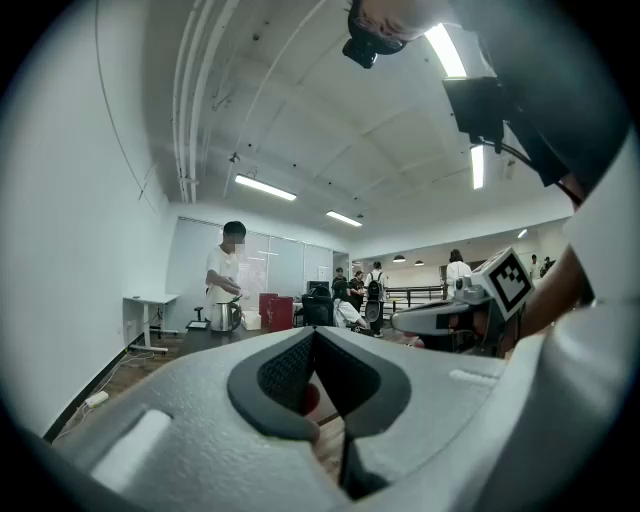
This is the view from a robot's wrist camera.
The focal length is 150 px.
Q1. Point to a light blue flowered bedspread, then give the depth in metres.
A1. I don't see the light blue flowered bedspread anywhere in the frame.

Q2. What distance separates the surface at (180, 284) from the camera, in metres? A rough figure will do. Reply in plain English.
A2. In camera coordinates, the surface at (180, 284) has a depth of 2.4 metres.

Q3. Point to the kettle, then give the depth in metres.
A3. (225, 316), 0.9 metres

